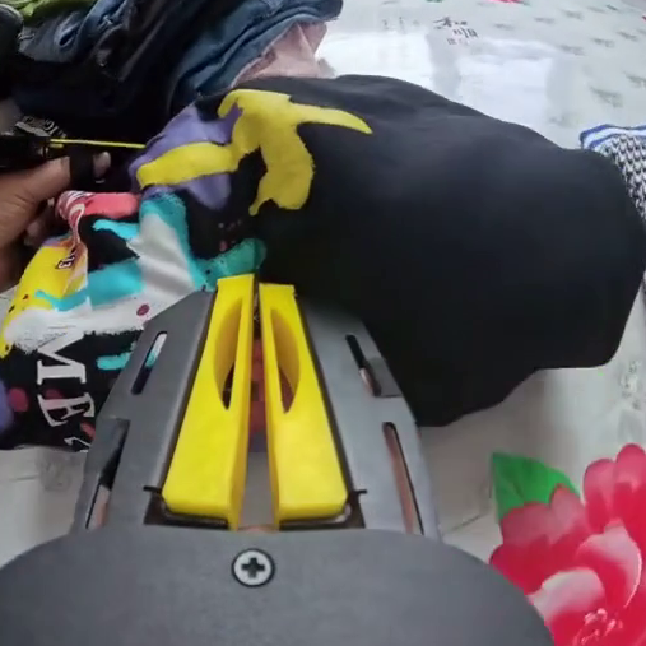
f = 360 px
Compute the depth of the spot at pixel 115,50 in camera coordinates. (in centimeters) 23.4 cm
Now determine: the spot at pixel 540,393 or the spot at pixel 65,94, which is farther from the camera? the spot at pixel 65,94
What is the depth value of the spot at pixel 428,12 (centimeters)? 54.9 cm
